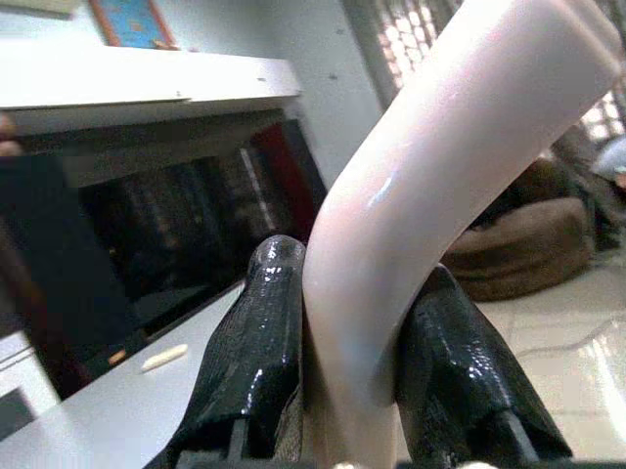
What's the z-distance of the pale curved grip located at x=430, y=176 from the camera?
62 millimetres
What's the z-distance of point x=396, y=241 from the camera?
64 millimetres
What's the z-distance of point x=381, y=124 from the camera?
69 millimetres
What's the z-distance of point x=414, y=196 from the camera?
63 millimetres
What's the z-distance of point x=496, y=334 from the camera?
63 millimetres
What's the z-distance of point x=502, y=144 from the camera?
61 millimetres
